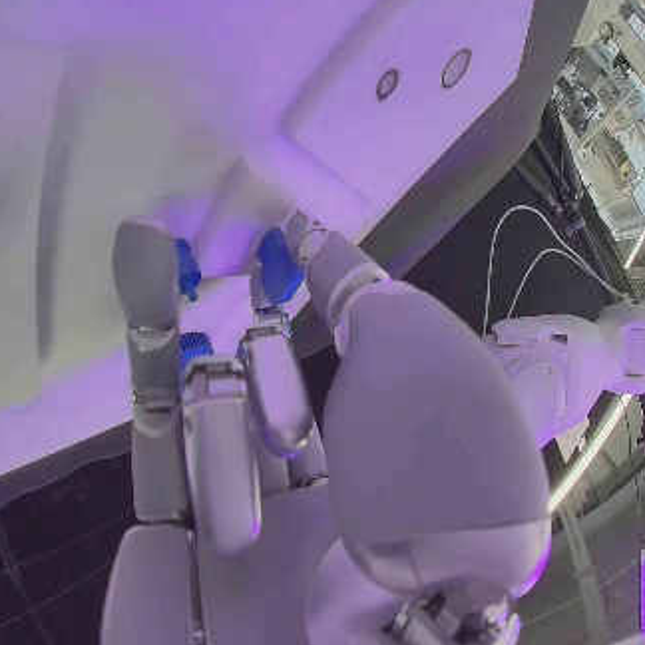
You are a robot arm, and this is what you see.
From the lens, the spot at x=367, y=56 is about 79 mm away.
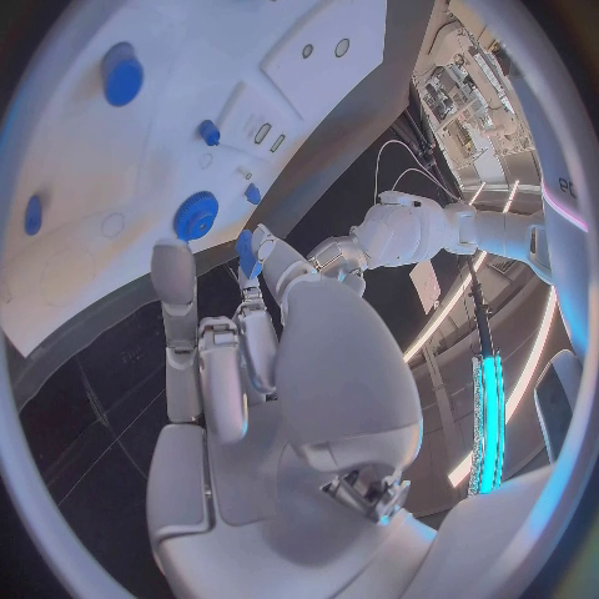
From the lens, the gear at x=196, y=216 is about 171 mm away.
